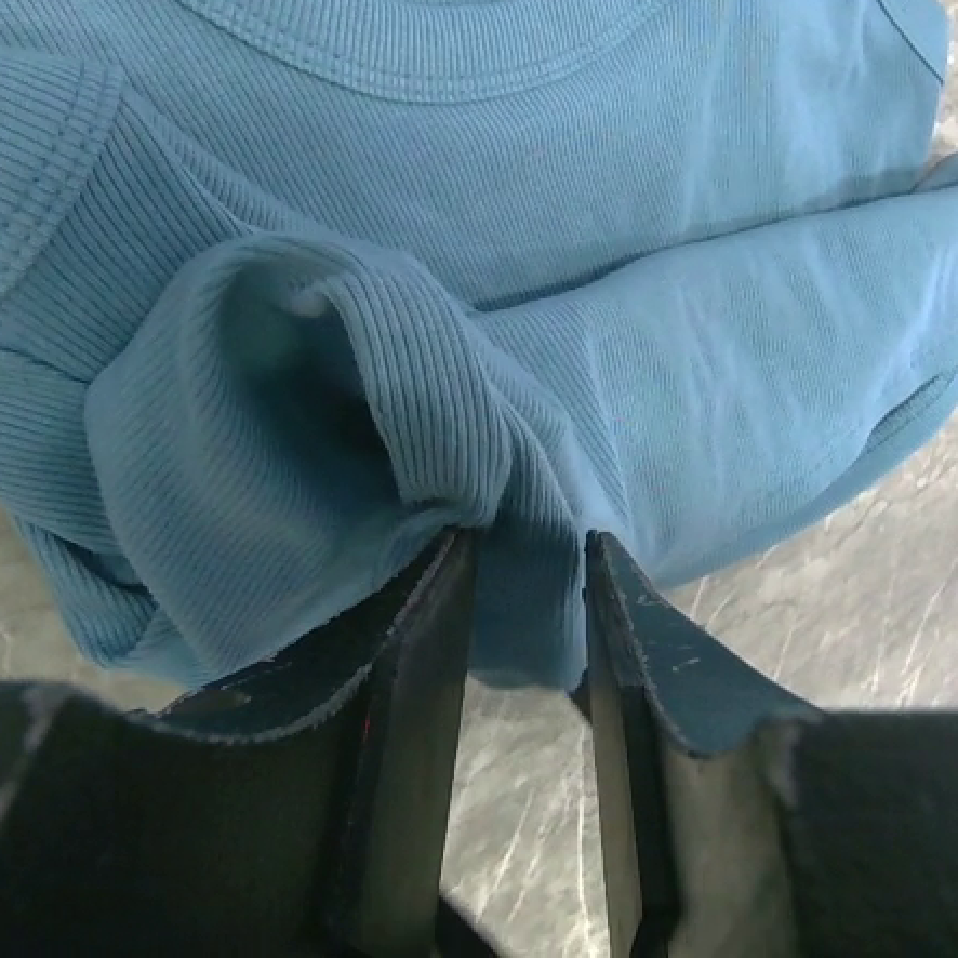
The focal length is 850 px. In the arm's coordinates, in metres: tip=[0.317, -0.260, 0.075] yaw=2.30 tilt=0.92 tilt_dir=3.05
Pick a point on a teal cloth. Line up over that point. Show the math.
Teal cloth: pixel (308, 245)
Spot straight below the gripper: (515, 539)
Gap right in the picture ~ -0.026 m
Gap up in the picture ~ 0.052 m
Picture right, in the arm's axes = (cos(yaw), sin(yaw)) = (cos(2.30), sin(2.30)) = (-0.666, 0.746)
Picture up, in the arm's axes = (-sin(yaw), cos(yaw)) = (-0.746, -0.666)
Move = gap right * picture right + gap up * picture up = -0.026 * (-0.666, 0.746) + 0.052 * (-0.746, -0.666) = (-0.021, -0.054) m
Target = tip + move = (0.317, -0.260) + (-0.021, -0.054) = (0.296, -0.314) m
Distance to move = sqrt((-0.021)**2 + (-0.054)**2) = 0.058 m
Lined up to begin with (within 0.02 m)? 0.058 >= 0.02, so no
